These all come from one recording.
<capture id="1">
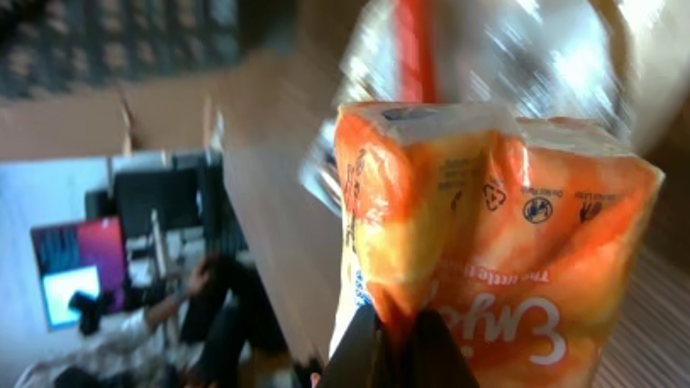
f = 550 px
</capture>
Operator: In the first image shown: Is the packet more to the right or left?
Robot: right
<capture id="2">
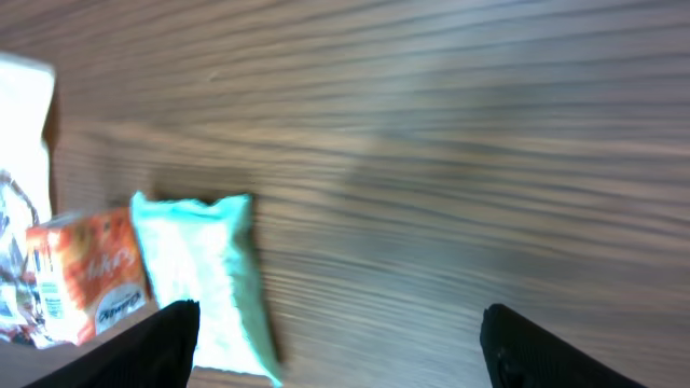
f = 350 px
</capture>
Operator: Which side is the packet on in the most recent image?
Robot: left
